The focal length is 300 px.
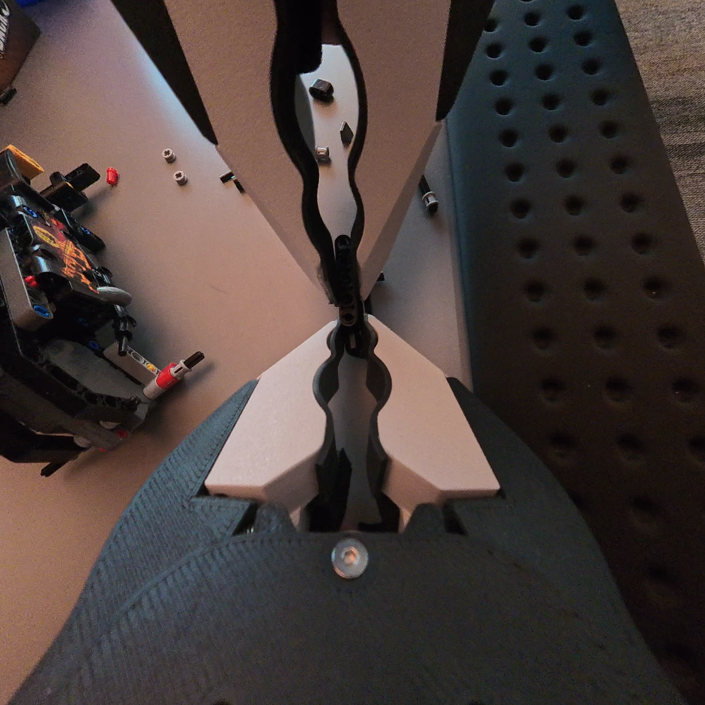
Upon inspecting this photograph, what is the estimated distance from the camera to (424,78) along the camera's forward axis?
0.07 metres

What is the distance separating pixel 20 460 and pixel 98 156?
21.6 cm

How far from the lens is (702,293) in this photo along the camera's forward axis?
0.12m

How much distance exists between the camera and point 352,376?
15.1 cm

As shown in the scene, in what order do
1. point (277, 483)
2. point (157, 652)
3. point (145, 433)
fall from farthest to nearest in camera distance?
point (145, 433)
point (277, 483)
point (157, 652)

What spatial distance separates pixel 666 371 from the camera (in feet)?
0.38

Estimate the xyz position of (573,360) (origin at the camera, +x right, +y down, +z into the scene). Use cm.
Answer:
(9.1, 0.3, 12.1)

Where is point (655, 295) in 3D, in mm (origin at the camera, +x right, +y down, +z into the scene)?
(128, -24, 125)

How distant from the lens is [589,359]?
12.1 cm

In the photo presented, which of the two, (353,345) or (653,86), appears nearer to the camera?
(353,345)

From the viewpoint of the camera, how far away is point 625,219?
13.4 centimetres

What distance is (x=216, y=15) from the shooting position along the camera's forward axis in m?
0.07

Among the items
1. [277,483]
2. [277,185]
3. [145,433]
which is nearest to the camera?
[277,483]

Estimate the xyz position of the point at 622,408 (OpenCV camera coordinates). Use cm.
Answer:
(10.5, 2.2, 11.5)

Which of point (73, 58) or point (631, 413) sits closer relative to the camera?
point (631, 413)

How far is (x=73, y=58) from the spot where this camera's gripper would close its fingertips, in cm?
33.7

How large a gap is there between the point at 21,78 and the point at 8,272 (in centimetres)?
27.7

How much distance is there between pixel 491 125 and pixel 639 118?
6.9cm

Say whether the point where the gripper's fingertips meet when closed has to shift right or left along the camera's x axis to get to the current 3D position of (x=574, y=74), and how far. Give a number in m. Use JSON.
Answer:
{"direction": "right", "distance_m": 0.118}

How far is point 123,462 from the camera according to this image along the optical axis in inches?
6.00

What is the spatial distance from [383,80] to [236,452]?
0.10m

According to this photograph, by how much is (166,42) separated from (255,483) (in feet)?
0.34

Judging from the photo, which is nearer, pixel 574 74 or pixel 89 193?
pixel 574 74

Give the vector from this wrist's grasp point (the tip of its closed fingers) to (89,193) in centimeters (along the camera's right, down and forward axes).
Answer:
(-18.2, -9.4, 5.2)

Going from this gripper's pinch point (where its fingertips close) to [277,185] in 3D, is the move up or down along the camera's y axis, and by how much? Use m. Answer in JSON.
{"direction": "up", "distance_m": 0.035}

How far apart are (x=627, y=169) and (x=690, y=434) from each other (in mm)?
122

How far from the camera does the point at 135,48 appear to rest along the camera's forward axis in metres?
0.24
